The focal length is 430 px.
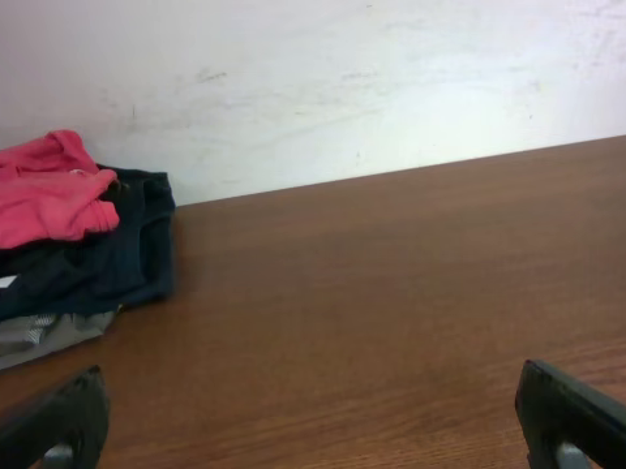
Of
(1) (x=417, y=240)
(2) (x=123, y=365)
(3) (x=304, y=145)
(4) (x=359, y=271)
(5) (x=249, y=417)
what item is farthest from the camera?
(3) (x=304, y=145)

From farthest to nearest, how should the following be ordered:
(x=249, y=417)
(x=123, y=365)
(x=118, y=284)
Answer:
1. (x=118, y=284)
2. (x=123, y=365)
3. (x=249, y=417)

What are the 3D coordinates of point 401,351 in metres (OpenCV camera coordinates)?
(0.069, 0.091, 0.329)

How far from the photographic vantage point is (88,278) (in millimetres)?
371

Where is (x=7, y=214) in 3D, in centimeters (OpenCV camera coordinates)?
(-27.0, -1.8, 37.2)

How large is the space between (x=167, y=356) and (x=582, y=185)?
1.715 ft

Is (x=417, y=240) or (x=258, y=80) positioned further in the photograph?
(x=258, y=80)

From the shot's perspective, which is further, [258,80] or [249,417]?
[258,80]

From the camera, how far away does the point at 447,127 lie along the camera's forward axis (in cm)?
61.8

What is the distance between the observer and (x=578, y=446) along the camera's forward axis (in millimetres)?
74

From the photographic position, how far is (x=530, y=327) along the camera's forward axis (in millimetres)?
333

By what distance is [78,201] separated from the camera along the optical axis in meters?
0.40

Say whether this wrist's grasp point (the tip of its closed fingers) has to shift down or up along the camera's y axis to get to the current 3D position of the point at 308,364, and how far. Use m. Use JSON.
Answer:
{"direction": "down", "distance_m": 0.067}

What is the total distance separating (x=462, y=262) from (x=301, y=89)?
312 mm

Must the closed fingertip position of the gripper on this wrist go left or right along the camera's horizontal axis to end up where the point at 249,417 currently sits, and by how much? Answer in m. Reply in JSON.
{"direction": "left", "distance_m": 0.044}

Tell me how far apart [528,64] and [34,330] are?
66.9cm

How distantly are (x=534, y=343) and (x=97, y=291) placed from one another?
0.36 meters

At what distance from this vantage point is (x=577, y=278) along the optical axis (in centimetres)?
37.9

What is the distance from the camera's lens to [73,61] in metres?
0.52

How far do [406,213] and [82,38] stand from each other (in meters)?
0.45

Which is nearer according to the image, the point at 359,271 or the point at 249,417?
the point at 249,417

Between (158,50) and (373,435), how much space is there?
495mm

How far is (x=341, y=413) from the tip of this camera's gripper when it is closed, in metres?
0.21

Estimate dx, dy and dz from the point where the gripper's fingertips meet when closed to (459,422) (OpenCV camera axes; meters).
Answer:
(0.095, 0.087, 0.175)

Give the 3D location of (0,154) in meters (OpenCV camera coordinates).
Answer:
(-0.369, -0.095, 0.498)

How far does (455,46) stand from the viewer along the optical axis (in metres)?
0.56

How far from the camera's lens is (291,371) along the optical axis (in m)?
0.32
